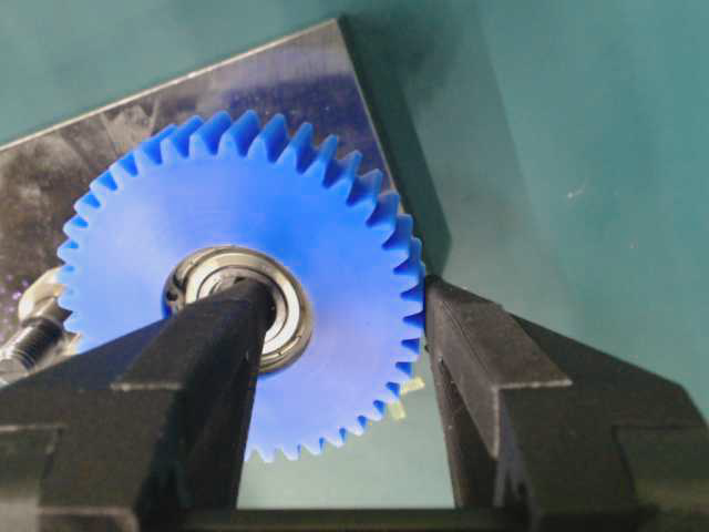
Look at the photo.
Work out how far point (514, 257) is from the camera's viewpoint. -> 25.2 centimeters.
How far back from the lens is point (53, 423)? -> 8.2 centimeters.
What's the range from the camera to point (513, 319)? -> 11.9 centimeters.
